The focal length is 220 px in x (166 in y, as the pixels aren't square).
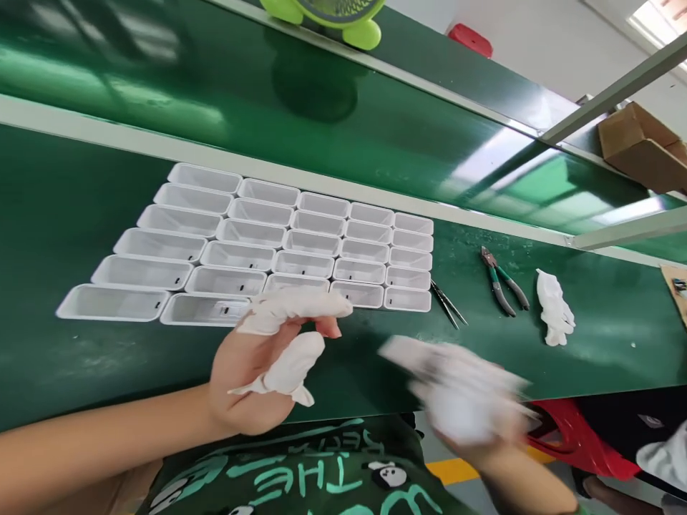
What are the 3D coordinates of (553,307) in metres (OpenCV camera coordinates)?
(0.350, 0.112, 0.310)

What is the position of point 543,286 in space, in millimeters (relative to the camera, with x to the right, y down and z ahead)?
(350, 67, 331)

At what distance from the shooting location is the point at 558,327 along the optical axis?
0.302 m

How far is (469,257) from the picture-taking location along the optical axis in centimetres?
33.8

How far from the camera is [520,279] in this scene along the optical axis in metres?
0.344

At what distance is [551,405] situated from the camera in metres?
0.642

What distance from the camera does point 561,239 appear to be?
0.404m

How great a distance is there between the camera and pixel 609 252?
442 mm

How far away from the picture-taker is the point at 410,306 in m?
0.282

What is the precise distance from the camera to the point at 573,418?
2.005 feet

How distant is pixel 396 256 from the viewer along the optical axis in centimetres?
32.6
